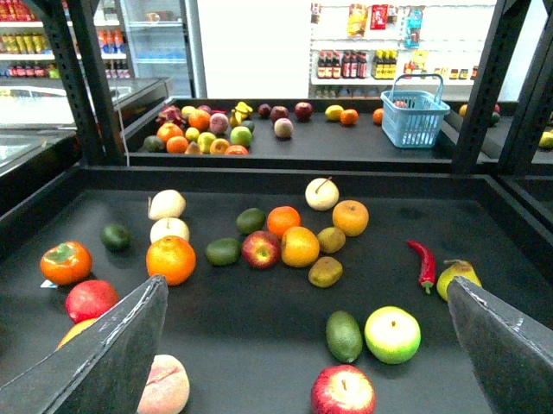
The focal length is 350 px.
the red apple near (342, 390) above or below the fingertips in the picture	Below
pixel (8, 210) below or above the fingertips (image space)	Above
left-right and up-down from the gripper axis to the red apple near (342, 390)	Right by 0.073 m; down by 0.336 m
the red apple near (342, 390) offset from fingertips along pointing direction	0.181 m
